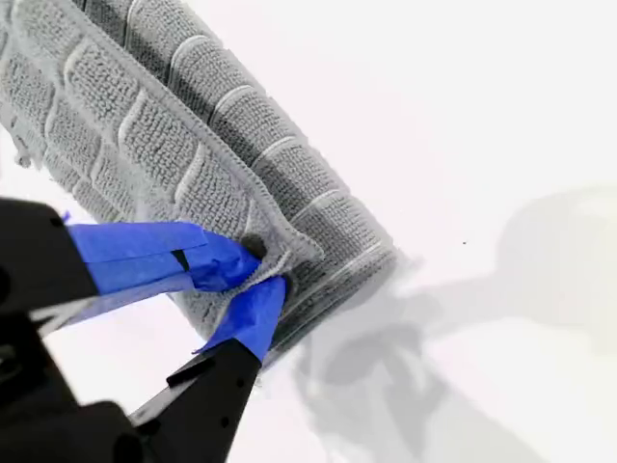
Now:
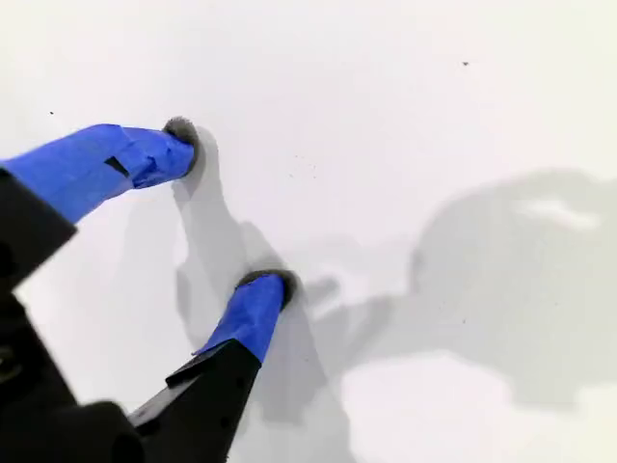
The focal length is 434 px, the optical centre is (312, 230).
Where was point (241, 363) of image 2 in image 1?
on the gripper
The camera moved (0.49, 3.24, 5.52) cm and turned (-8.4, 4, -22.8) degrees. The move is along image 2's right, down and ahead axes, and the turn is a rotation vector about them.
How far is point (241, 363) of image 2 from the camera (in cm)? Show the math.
Match in image 1: it moves with the camera, so can't triangulate
Depth ≈ 9.9 cm
